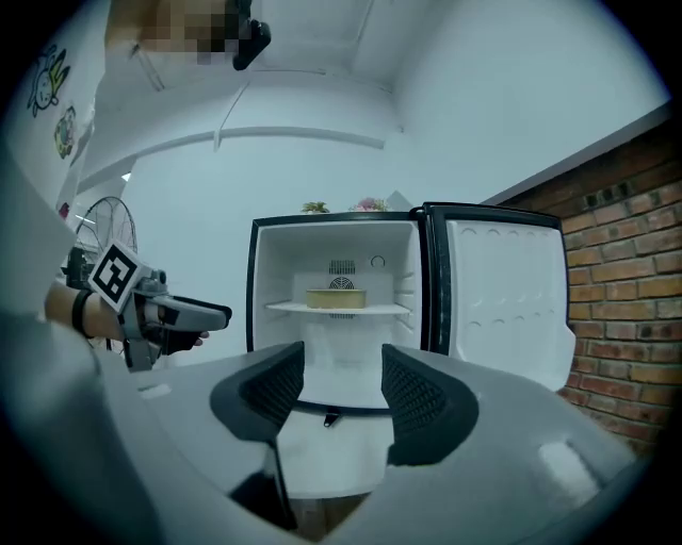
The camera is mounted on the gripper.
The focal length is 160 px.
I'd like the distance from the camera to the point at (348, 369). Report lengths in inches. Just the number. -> 17.7
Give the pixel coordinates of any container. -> (337, 298)
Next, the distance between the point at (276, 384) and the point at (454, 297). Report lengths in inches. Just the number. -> 11.3
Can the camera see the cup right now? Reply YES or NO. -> NO.
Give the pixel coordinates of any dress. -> Not in frame.
